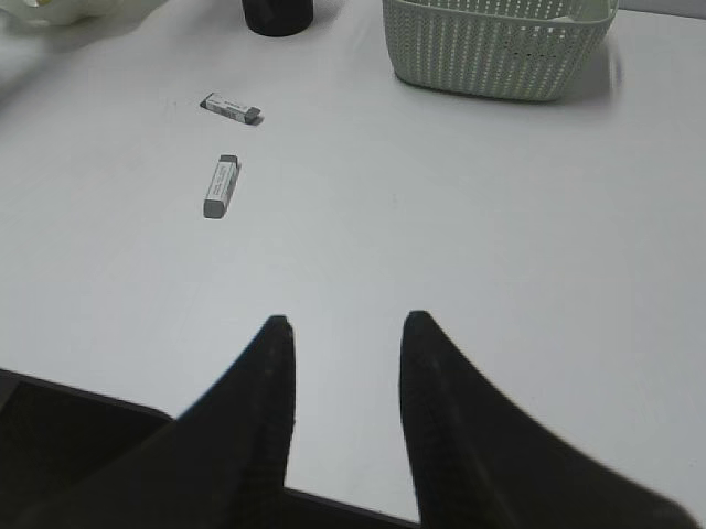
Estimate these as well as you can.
[INFO] range delta the basket at (496, 50) minus the surface at (230, 375) (cm): 37.9
[INFO] range delta the surface at (81, 128) minus the surface at (686, 260) (cm): 10.5
[INFO] distance from the surface at (277, 260) to the basket at (496, 50) (cm): 26.3
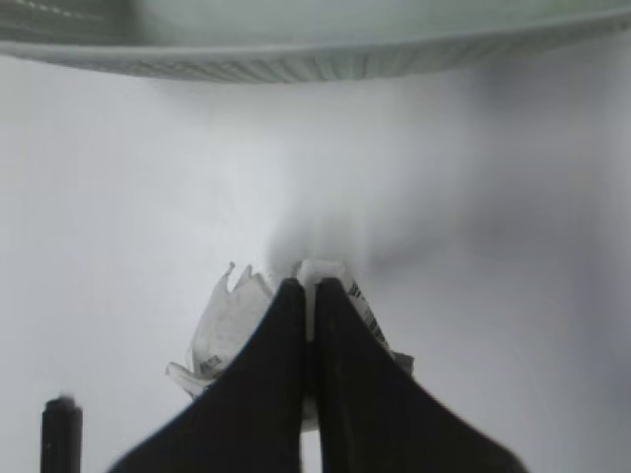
[INFO] range delta the surface at (201, 169) minus the surface at (266, 395) (cm): 11.7
[INFO] distance from the surface at (38, 118) to the surface at (215, 292) (cm): 9.6
